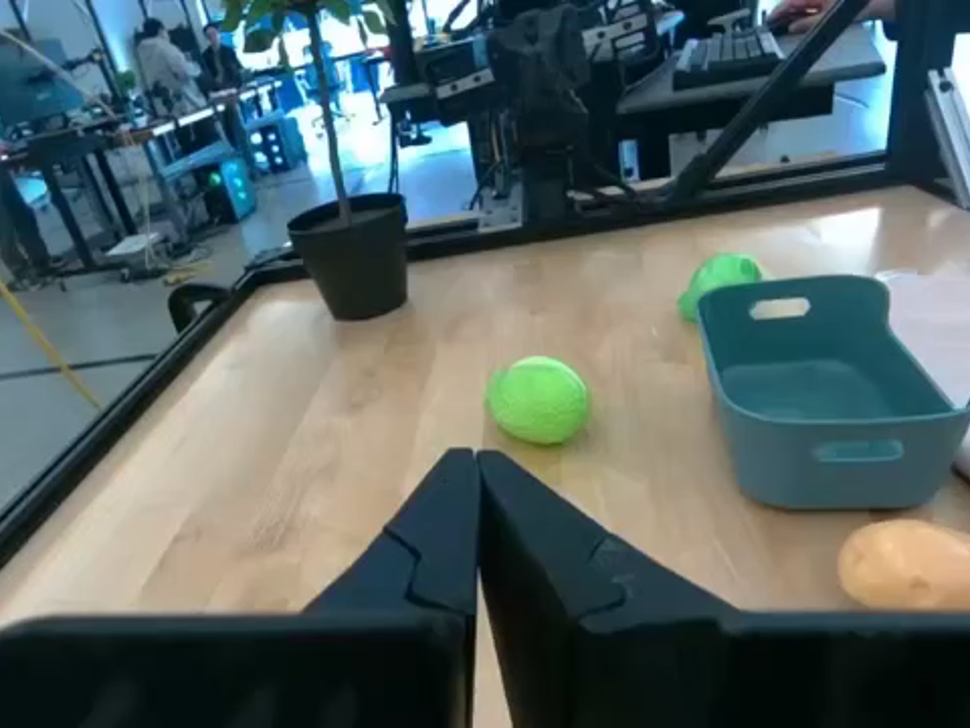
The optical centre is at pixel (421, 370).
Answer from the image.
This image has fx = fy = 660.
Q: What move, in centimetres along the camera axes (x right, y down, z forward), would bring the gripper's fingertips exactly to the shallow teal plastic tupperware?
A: (17.3, 0.6, 17.0)
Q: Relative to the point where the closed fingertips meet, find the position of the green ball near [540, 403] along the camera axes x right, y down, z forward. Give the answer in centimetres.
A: (6.1, 0.1, 28.2)
